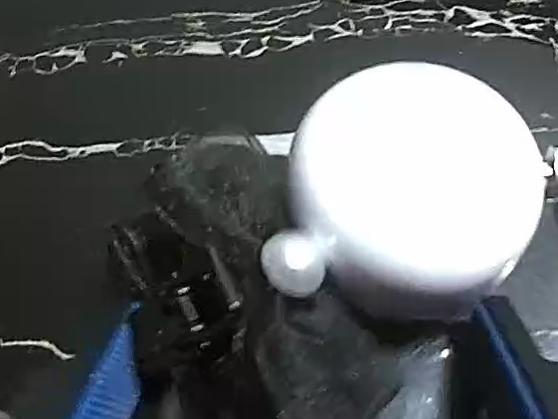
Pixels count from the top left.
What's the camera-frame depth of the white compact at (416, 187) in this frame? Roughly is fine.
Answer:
11 cm.
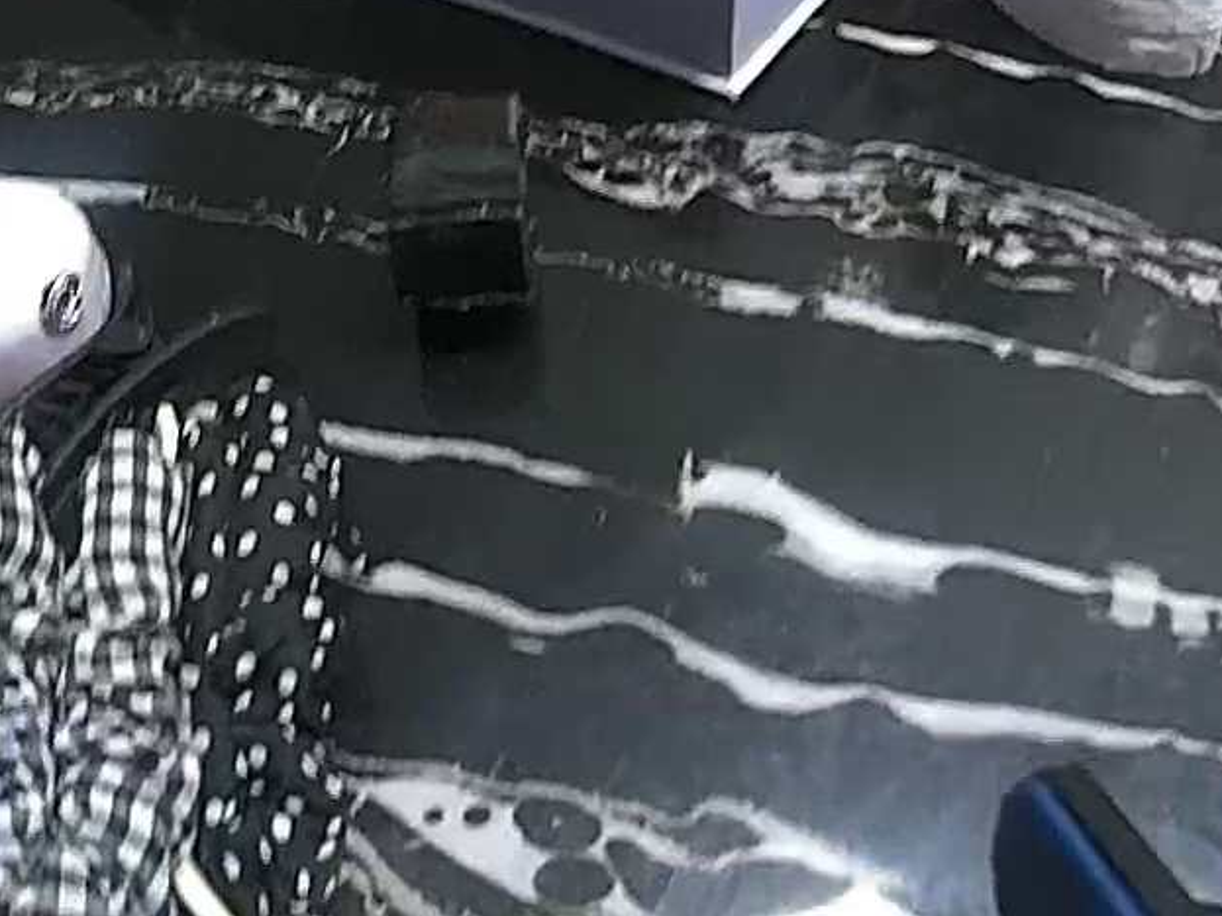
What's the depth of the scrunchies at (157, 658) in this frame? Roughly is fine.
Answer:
18 cm.
